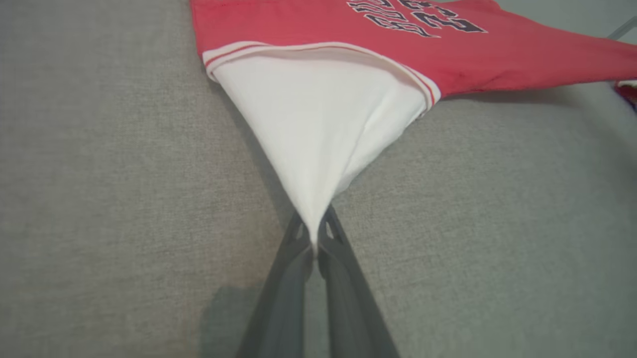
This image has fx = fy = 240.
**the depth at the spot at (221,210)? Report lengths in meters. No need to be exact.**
approx. 0.11 m

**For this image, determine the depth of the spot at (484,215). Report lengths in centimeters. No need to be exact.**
approx. 16 cm

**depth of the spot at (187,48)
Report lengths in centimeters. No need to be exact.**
approx. 16 cm

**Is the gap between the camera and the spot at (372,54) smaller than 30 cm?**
yep

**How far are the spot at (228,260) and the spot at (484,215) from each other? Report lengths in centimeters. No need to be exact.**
approx. 15 cm

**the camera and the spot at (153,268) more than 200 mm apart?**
nope

